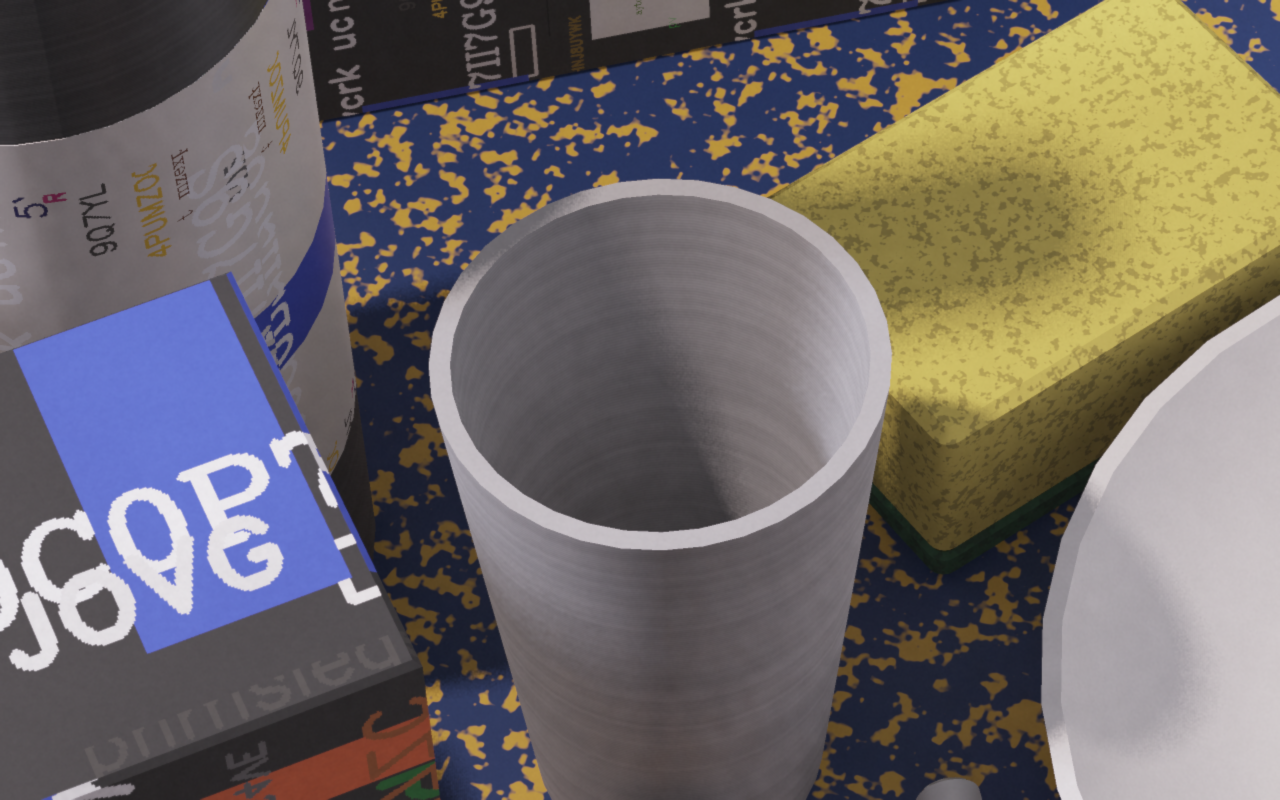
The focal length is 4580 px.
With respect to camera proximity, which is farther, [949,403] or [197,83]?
[949,403]

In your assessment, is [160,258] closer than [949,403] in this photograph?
Yes

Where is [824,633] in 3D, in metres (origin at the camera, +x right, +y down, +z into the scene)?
(0.027, 0.035, 0.681)

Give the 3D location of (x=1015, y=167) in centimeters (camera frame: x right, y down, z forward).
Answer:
(6.2, -3.8, 75.3)

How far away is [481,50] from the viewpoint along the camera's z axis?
0.809 m

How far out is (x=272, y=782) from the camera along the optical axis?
49.9 cm

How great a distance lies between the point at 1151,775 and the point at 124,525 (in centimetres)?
25.0

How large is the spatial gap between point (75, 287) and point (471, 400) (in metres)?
0.062

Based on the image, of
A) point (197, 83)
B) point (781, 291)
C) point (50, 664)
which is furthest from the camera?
point (781, 291)

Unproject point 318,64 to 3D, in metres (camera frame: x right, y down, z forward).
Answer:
(-0.056, -0.059, 0.803)

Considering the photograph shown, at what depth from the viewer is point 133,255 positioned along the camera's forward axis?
2.112 feet

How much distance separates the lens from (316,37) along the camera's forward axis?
2.614 ft

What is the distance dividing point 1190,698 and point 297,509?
254 mm

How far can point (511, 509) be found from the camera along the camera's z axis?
0.640 metres

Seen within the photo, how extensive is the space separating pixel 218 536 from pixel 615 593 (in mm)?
150

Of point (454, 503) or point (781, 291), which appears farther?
point (454, 503)

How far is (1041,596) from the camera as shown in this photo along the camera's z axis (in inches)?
29.55

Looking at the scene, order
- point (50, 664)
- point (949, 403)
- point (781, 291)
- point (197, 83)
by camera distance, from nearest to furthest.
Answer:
point (50, 664)
point (197, 83)
point (781, 291)
point (949, 403)

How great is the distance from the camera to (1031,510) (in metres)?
0.755

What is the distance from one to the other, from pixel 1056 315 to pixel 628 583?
12.1 cm

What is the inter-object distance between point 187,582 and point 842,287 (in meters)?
0.185

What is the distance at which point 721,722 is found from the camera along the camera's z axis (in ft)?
2.240

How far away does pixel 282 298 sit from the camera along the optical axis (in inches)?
26.64
